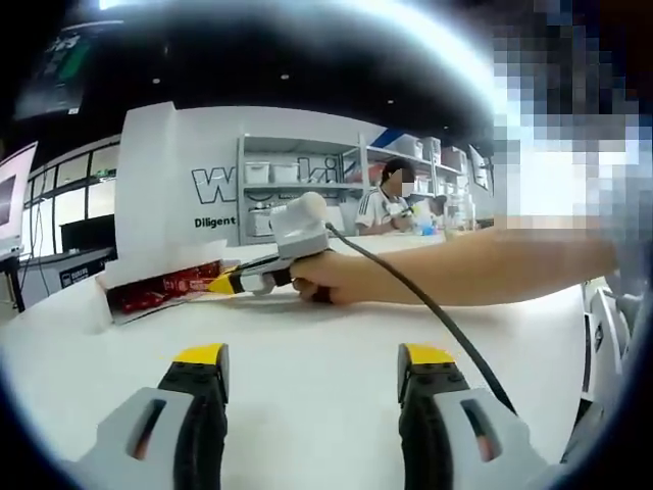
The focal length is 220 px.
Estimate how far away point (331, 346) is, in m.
0.195
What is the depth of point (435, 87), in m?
2.267
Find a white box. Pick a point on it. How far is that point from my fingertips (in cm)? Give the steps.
Where the fingertips would meet: at (320, 332), depth ~ 12.4 cm
White box: at (284, 173), depth ~ 217.6 cm
Forward = object depth - fingertip depth = 217.6 - 12.4 = 205.2 cm
Right of the fingertips ~ -42.3 cm
Down from the fingertips ~ -85.7 cm
Total distance = sqrt(forward**2 + right**2 + down**2) = sqrt(205.2**2 + (-42.3)**2 + (-85.7)**2) = 226.4 cm
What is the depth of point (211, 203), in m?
2.262
